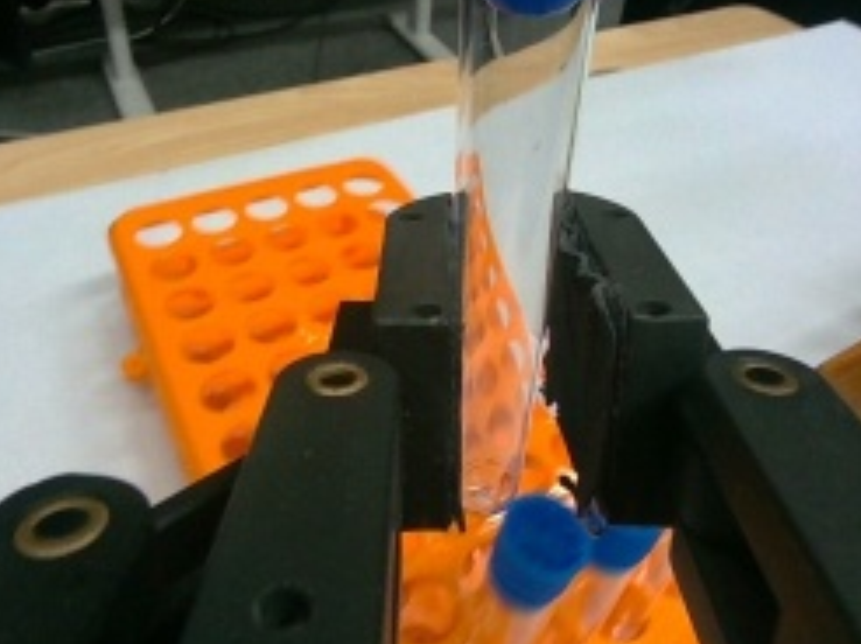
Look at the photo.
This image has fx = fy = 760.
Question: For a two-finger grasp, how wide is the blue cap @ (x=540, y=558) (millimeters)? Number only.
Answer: 14

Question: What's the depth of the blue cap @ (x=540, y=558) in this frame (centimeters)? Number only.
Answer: 13.1

